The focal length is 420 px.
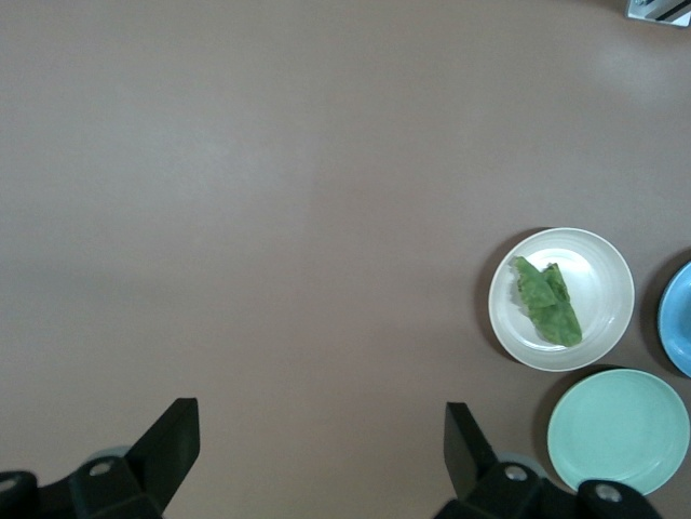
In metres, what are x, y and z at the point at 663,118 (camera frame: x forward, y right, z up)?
(0.562, 0.426, 0.197)

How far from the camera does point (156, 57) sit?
55.3 cm

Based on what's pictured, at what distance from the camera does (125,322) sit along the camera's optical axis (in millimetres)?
593

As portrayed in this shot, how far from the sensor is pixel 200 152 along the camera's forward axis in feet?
1.860

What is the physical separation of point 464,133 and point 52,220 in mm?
581

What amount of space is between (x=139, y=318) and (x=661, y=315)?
0.729 meters

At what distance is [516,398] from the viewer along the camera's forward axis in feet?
1.988

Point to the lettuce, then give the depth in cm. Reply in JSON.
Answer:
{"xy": [546, 303], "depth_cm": 55.6}

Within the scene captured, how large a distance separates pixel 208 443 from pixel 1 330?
33.7cm

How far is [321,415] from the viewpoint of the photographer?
1.993ft

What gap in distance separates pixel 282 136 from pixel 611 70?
1.477ft

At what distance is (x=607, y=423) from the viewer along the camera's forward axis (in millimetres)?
601

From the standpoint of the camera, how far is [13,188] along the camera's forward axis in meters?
0.572

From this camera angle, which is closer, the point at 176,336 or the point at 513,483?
the point at 513,483

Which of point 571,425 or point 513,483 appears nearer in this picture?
point 513,483

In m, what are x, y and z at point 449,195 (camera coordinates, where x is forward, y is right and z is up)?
(0.573, 0.138, 0.094)

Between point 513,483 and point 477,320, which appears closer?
point 513,483

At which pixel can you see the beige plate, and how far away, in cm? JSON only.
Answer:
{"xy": [606, 258], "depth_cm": 56.6}

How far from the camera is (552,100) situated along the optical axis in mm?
559
